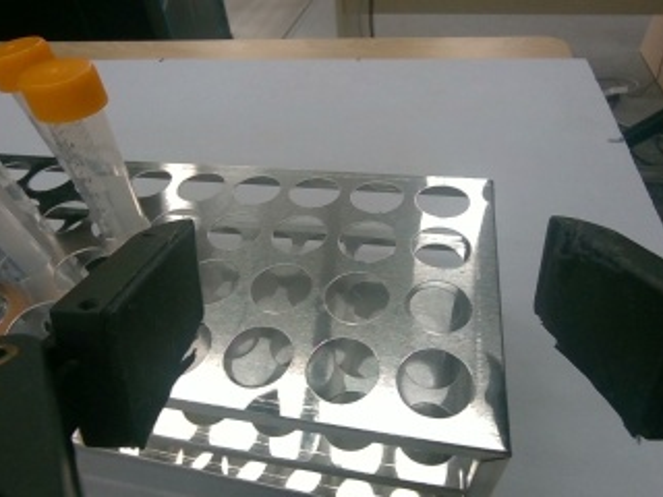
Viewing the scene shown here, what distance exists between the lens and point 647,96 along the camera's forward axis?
1608 millimetres

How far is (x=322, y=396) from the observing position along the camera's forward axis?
97 mm

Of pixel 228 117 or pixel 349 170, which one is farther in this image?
pixel 228 117

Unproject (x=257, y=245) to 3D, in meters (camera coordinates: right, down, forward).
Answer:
(-0.025, -0.001, 0.152)

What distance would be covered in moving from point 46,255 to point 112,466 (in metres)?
0.085

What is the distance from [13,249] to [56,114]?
0.050 meters

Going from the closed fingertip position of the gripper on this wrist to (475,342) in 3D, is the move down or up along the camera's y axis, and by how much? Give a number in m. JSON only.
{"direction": "down", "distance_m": 0.019}

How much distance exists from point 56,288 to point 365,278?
10.3 cm

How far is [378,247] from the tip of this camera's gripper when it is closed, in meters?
0.038

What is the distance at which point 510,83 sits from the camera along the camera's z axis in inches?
14.34

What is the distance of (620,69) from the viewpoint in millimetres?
1761

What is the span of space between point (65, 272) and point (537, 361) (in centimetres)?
18.9

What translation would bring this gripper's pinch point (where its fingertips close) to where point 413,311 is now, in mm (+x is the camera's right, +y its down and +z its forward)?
(14, 12, 21)

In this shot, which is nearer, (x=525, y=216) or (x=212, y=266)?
(x=212, y=266)

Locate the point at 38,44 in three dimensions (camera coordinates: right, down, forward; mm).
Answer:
(-97, -68, 150)

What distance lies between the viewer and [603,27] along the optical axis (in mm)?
2054

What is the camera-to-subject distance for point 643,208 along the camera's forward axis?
0.251 metres

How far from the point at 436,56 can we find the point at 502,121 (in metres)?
0.161

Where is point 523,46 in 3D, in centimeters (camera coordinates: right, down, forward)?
(19.7, -20.7, 45.7)

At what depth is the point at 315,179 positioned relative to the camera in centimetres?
17.5

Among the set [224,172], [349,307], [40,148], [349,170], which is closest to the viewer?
[349,307]

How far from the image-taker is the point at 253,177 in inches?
7.09

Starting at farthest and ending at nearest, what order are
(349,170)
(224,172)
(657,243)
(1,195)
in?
(349,170)
(657,243)
(224,172)
(1,195)

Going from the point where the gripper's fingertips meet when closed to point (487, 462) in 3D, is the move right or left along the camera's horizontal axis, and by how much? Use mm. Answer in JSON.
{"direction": "right", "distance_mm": 25}

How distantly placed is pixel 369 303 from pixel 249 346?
0.038m

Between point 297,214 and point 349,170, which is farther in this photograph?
point 349,170

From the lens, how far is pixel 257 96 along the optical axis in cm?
38.8
